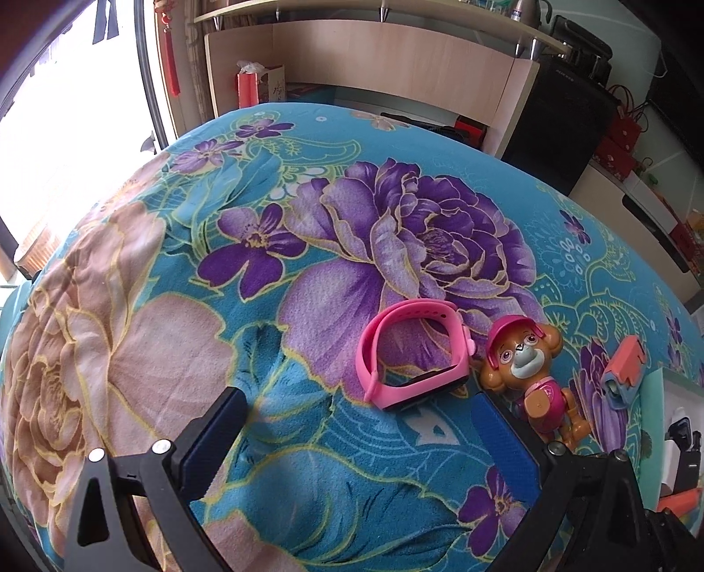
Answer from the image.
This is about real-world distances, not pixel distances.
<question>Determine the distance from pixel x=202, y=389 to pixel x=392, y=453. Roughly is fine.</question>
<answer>10 cm</answer>
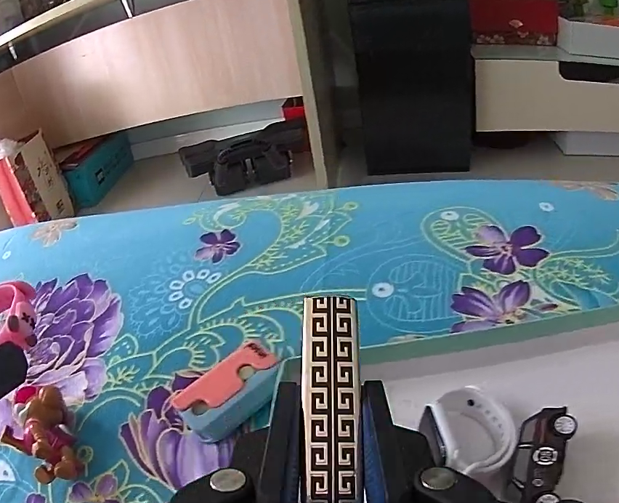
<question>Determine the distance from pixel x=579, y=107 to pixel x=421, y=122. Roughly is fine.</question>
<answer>51 cm</answer>
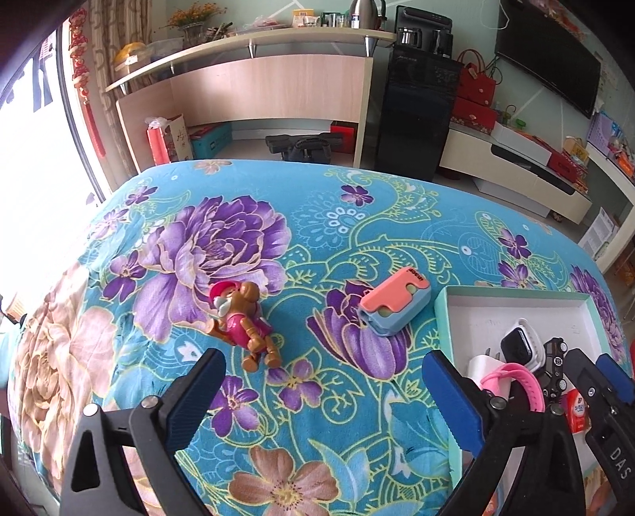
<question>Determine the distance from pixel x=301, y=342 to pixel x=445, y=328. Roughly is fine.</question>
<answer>12 cm</answer>
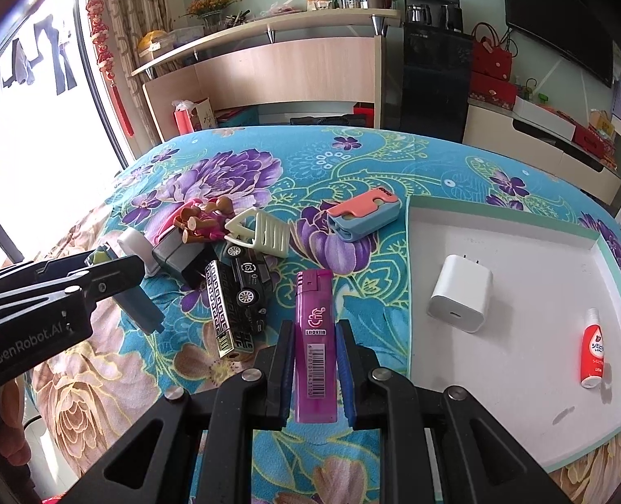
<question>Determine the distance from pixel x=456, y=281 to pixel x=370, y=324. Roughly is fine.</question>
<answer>7 cm</answer>
